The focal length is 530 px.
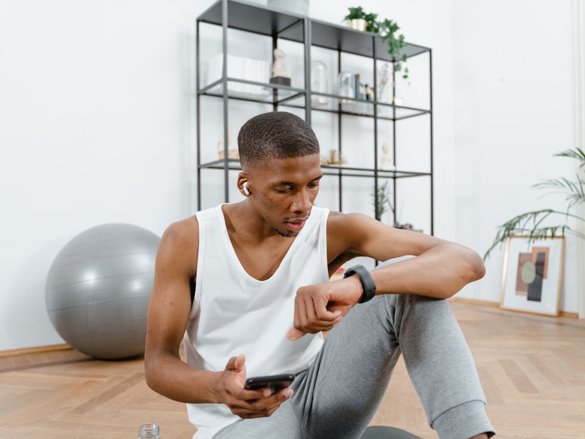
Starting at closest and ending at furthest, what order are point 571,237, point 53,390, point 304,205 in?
point 304,205 < point 53,390 < point 571,237

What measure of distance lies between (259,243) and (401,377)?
144 cm

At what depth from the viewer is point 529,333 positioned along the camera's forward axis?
10.6 feet

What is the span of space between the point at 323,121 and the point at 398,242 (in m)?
2.93

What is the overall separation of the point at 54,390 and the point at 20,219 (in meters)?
1.12

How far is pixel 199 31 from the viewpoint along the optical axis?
352 centimetres

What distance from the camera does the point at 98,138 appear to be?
3.16m

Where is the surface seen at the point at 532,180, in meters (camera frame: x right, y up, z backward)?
(1.86, 0.30, -4.07)

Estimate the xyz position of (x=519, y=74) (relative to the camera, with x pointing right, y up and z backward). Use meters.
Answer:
(1.81, 1.15, -4.17)

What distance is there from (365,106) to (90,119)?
2008 mm

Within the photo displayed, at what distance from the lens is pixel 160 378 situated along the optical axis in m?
1.02

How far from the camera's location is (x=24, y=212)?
2940 millimetres

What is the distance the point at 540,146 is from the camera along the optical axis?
158 inches

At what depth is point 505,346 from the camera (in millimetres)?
2882

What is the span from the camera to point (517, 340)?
9.92 feet

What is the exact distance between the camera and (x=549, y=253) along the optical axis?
3917 mm

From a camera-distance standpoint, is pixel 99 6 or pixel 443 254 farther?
pixel 99 6

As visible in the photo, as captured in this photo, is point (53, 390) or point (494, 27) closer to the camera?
point (53, 390)

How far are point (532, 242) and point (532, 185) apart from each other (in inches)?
17.1

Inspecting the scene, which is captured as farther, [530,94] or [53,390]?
[530,94]

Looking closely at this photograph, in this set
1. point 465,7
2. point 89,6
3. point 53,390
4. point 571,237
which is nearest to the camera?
point 53,390

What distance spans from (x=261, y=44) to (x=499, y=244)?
2.46 m

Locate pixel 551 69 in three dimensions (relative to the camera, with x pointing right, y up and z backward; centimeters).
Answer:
(195, 113, -395)
